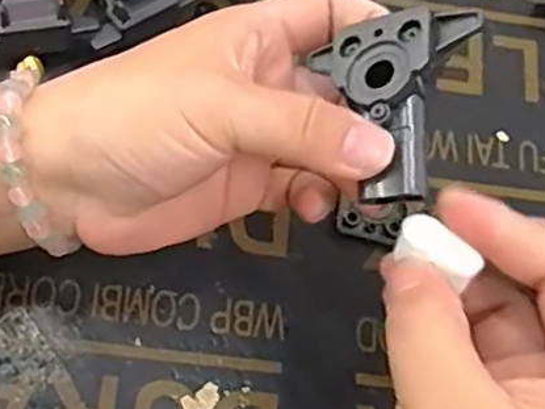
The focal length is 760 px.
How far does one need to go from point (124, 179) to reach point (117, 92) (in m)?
0.03

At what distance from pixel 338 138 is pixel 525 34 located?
0.22 meters

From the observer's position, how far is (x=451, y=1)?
423 millimetres

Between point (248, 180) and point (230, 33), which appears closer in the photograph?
point (230, 33)

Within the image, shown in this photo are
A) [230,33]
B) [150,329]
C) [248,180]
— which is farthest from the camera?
[150,329]

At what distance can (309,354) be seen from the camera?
34.6cm

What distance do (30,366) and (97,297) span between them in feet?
0.14

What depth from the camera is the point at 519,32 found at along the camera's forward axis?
0.42 m

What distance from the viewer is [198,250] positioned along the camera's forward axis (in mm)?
352

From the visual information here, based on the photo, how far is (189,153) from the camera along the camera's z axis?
24.0cm

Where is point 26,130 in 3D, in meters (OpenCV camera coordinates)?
(-0.080, -0.024, 0.241)

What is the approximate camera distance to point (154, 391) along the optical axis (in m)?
0.33

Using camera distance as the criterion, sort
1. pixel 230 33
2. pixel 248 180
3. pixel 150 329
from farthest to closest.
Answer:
pixel 150 329, pixel 248 180, pixel 230 33

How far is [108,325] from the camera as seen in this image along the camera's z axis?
1.086ft

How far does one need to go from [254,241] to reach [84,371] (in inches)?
3.85

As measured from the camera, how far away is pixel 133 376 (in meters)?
0.33

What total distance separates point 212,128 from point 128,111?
0.03 m

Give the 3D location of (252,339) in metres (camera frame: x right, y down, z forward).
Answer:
(-0.010, 0.061, 0.343)

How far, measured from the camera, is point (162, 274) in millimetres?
343

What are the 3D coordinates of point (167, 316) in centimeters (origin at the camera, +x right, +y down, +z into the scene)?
(-4.8, 5.0, 33.8)

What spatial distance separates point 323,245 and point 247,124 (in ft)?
0.45

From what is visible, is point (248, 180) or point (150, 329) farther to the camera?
point (150, 329)
